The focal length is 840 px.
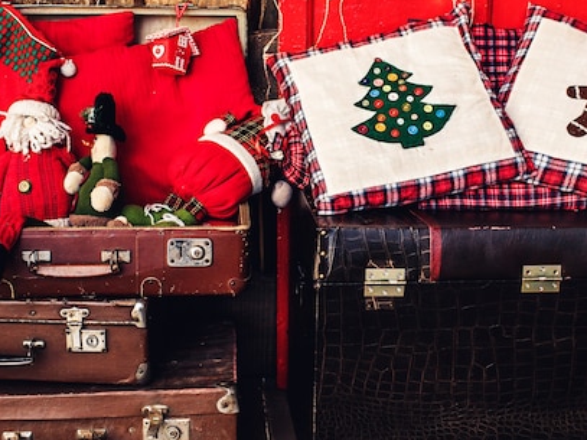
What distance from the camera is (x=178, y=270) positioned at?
5.88 ft

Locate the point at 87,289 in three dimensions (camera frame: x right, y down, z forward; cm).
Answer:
(-43, 14, 178)

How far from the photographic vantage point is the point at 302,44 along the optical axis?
7.30 ft

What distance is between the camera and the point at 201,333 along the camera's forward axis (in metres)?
2.10

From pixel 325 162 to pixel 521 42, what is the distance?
1.99 ft

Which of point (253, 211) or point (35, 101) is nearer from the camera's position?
point (35, 101)

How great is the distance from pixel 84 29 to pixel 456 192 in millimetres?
1062

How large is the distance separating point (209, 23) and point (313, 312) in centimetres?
94

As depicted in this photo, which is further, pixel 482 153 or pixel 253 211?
pixel 253 211

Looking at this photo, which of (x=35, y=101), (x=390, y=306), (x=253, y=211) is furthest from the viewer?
(x=253, y=211)

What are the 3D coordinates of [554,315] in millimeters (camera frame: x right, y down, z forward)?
(534, 195, 1728)

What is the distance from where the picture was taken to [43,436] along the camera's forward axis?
178 cm

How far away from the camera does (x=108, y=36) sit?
219 centimetres

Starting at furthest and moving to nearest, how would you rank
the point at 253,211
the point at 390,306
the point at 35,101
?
the point at 253,211 → the point at 35,101 → the point at 390,306

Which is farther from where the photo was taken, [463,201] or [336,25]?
[336,25]

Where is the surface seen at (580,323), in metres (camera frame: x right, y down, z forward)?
(0.59, 0.21, 1.74)

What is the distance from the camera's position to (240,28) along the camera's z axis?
88.5 inches

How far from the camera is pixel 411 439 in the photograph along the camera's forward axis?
1.76 metres

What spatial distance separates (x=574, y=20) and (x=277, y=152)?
780 mm

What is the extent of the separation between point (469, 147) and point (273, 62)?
0.51 meters

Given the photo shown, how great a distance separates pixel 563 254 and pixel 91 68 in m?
1.23

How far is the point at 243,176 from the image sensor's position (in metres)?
1.94

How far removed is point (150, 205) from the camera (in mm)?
2017
